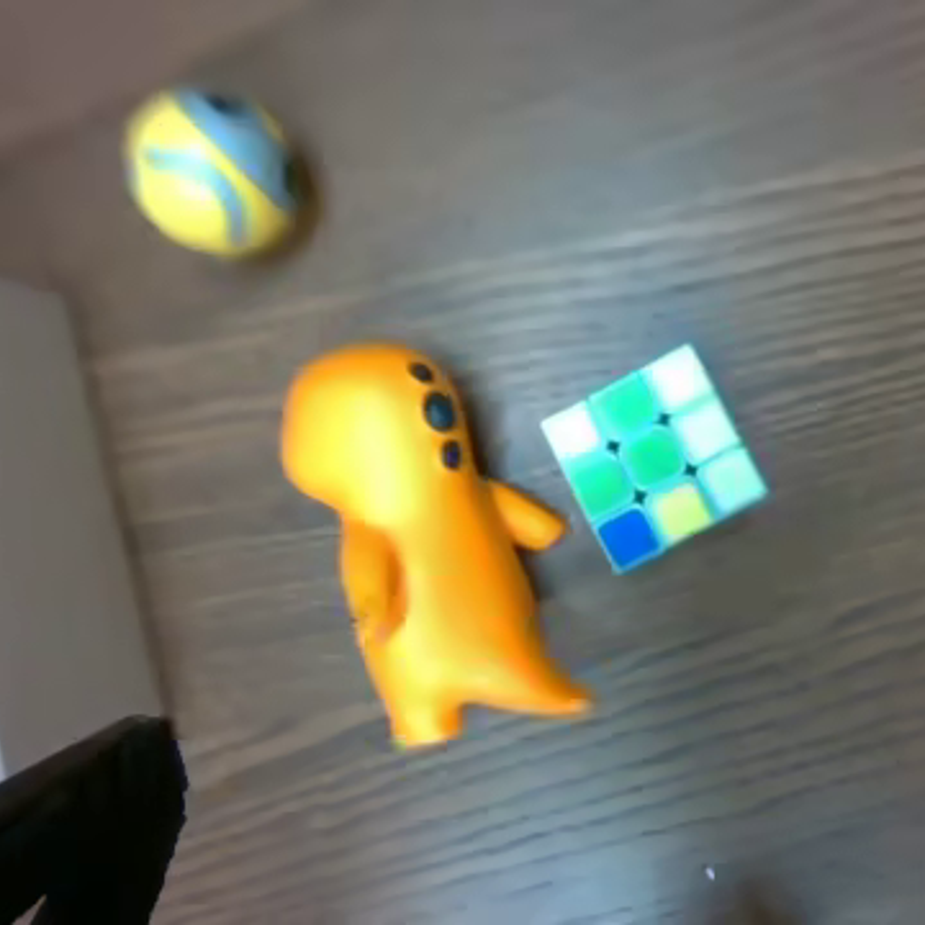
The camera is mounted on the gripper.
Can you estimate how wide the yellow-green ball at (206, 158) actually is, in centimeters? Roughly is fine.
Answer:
5cm.
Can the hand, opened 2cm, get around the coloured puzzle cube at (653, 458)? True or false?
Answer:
False.
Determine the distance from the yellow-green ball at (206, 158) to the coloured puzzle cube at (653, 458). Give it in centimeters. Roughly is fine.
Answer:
18cm.
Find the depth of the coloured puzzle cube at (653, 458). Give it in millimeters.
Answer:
267mm.
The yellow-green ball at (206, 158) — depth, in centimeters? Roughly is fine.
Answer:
28cm.
